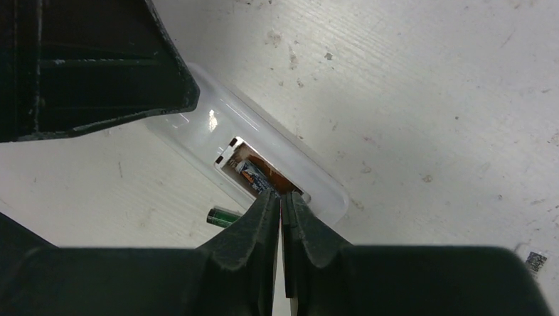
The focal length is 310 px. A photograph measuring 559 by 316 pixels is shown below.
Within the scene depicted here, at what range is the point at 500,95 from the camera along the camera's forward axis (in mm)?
168

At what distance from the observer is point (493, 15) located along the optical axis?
0.160 m

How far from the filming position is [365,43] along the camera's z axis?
0.566 ft

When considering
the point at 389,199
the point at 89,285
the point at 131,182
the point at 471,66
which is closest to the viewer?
the point at 89,285

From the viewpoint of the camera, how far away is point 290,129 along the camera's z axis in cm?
19.1

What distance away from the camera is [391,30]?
0.555 ft

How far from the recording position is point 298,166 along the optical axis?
0.180 metres

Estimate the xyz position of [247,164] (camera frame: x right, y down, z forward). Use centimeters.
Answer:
(-1.9, 0.4, 17.9)

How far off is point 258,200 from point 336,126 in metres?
0.082

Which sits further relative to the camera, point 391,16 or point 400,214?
point 400,214

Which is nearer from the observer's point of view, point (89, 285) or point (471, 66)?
point (89, 285)

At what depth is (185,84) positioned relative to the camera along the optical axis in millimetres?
145

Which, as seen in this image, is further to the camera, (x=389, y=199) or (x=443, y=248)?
(x=389, y=199)

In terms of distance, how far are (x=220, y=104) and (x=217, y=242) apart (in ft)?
0.355

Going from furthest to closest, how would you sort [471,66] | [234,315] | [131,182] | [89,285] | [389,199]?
1. [131,182]
2. [389,199]
3. [471,66]
4. [234,315]
5. [89,285]

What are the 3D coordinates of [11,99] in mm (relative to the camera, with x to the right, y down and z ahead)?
(-71, -16, 83)

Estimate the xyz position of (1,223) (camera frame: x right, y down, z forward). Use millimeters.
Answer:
(-216, 51, 242)

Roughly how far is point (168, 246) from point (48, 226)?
98 mm

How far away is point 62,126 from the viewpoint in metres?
0.099

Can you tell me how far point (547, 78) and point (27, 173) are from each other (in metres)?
0.341

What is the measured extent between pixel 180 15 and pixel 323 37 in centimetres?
8.6

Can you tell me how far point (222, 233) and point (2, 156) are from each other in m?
0.230

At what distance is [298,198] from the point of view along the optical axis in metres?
0.129
